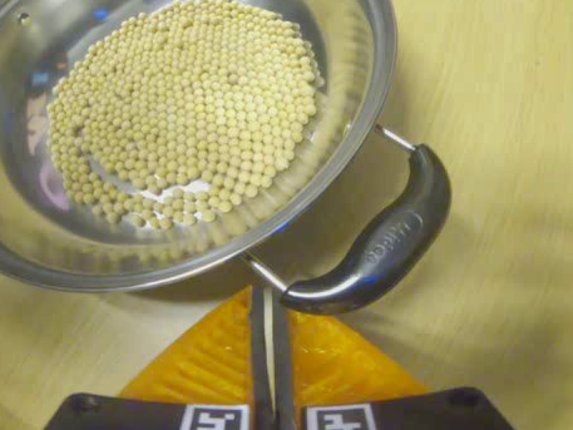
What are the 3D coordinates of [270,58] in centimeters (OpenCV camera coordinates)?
(-1.0, -10.9, 22.9)

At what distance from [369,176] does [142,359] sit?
0.540 ft

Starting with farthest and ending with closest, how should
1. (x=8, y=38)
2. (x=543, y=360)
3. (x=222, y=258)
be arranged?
(x=8, y=38) > (x=543, y=360) > (x=222, y=258)

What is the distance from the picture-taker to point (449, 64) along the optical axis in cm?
22.6

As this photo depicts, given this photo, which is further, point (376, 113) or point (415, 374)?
point (415, 374)

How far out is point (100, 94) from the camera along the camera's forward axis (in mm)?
233

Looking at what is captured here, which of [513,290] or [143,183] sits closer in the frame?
[513,290]

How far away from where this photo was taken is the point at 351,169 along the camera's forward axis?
0.21 m

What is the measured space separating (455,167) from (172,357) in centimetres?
17.5

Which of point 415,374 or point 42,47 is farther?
point 42,47

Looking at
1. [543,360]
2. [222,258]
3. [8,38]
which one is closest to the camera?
[222,258]

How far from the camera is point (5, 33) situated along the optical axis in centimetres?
20.8

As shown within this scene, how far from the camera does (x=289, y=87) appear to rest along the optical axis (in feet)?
0.73

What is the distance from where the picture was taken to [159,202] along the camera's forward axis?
8.37 inches

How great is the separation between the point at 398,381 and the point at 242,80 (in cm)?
20.3

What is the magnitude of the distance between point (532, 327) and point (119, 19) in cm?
34.9

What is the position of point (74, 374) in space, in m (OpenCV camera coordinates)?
(-0.116, 0.111, 0.192)

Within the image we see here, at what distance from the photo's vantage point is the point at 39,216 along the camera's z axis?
0.20 m

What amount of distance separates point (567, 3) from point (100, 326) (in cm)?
43.6

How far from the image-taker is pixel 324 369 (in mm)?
105

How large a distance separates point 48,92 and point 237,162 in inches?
6.15

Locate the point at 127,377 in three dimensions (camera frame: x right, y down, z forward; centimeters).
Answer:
(-8.2, 10.5, 19.1)

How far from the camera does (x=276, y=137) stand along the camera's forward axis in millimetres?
217
